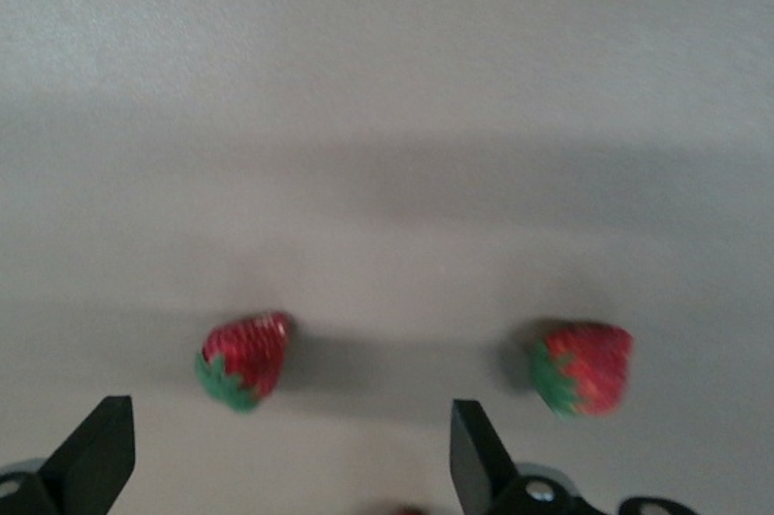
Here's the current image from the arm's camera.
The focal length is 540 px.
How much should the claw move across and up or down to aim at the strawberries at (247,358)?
19 millimeters to the left and 8 millimeters up

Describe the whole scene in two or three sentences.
Two red strawberries with green leafy tops lie apart on a plain, light grey surface with soft shadows across it. Black gripper fingers reach in from the bottom edge, and a small dark reddish thing is just visible between them at the very bottom. The picture is slightly blurry.

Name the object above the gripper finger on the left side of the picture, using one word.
Strawberry

